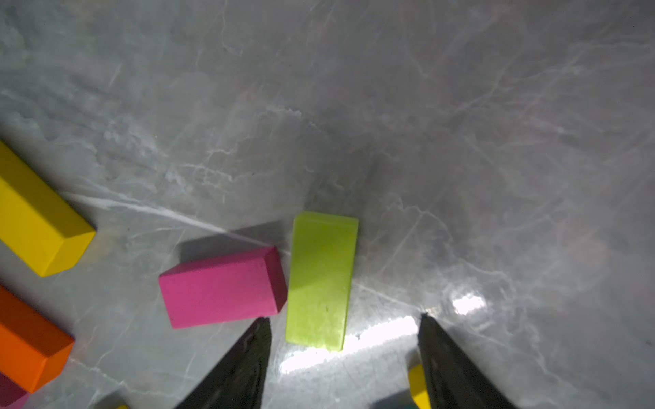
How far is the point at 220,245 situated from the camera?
0.13 meters

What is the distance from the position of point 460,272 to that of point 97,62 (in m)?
0.22

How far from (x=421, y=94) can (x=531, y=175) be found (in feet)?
0.20

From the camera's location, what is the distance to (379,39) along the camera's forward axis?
0.11 meters

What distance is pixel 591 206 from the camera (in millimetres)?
105

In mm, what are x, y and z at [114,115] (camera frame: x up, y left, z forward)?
(44, 122, 126)

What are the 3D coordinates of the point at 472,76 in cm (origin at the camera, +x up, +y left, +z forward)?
(5.3, -6.3, 10.4)

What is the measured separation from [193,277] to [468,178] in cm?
14.4

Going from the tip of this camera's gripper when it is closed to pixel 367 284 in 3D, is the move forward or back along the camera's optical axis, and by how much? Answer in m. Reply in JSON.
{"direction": "forward", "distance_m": 0.026}

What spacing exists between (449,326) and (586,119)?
109 mm

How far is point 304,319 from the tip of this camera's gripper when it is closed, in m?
0.02

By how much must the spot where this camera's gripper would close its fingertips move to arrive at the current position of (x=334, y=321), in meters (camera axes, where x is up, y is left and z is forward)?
(-0.004, 0.001, 0.015)

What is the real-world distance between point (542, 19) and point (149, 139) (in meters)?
0.20

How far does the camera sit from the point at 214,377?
0.07m

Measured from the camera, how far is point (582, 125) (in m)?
0.10

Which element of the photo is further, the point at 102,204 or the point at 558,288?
the point at 102,204

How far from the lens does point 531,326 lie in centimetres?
11.5

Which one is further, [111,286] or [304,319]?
[111,286]

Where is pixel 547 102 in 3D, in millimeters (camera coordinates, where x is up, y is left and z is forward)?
(41, -95, 102)

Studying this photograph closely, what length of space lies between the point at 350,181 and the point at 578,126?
104mm

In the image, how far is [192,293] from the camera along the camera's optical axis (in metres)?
0.12

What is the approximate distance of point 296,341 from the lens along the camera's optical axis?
115mm

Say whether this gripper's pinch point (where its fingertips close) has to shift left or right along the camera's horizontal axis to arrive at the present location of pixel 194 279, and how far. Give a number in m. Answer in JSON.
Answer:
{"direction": "left", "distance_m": 0.072}

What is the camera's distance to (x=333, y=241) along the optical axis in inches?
4.22
